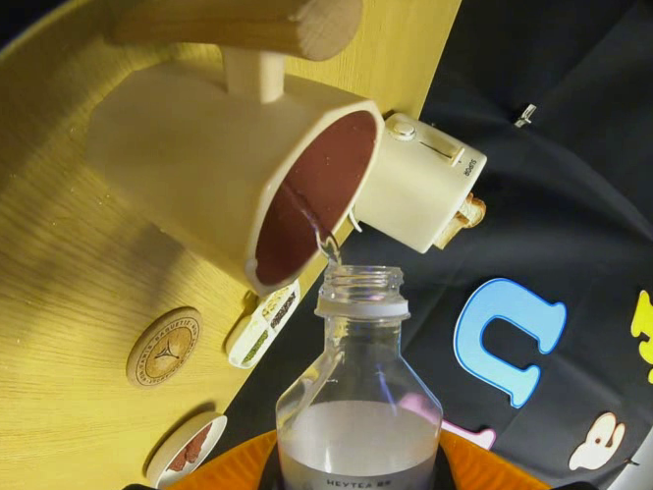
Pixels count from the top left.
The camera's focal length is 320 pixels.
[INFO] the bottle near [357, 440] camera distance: 8.1cm
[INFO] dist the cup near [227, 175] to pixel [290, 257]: 5.1cm
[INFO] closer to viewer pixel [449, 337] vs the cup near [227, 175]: the cup near [227, 175]
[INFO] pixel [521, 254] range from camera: 75.5cm
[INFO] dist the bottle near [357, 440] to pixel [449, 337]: 67.5cm
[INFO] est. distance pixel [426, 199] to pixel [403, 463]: 38.2cm
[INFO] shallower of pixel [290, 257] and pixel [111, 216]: pixel [290, 257]
